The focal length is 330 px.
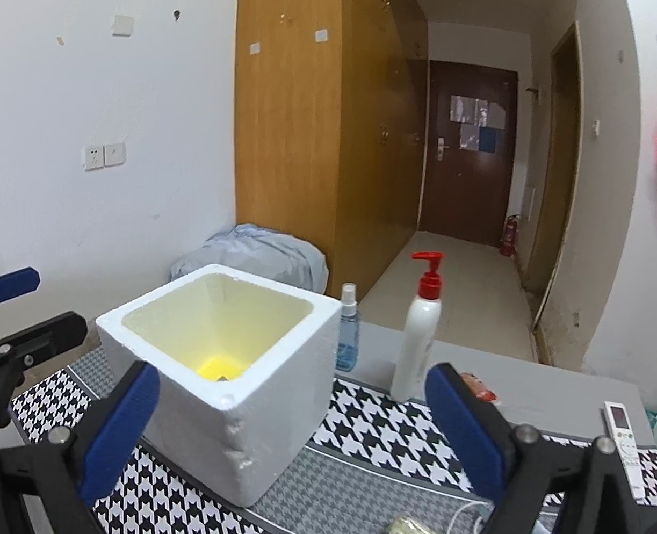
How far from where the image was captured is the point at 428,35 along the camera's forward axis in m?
2.98

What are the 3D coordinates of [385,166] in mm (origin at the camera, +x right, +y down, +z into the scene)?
(389, -668, 2110)

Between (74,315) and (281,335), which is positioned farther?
(281,335)

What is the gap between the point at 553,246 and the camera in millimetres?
2253

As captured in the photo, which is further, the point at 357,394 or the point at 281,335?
the point at 357,394

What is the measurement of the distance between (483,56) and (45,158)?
395.0 centimetres

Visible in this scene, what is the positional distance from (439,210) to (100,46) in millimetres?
3604

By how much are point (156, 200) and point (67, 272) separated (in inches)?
19.24

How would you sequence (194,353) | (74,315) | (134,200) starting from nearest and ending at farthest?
1. (74,315)
2. (194,353)
3. (134,200)

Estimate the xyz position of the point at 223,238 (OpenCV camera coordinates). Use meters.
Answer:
(-0.531, -0.144, 1.606)

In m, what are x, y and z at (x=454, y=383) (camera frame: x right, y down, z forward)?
(0.041, 0.036, 0.095)

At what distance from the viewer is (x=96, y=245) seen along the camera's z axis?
100.5 centimetres

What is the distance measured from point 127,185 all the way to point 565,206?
288.3 centimetres

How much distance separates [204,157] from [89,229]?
0.66m

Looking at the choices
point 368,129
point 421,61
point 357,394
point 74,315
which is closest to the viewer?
point 74,315

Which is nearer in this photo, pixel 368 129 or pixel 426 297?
pixel 426 297

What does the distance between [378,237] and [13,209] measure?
6.842 feet

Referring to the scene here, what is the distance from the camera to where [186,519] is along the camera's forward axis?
224mm

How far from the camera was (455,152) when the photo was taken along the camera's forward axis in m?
3.39

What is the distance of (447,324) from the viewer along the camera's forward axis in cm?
199.7

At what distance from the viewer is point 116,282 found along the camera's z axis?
112.4cm

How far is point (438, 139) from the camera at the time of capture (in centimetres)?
342.0

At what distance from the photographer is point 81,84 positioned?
2.509ft
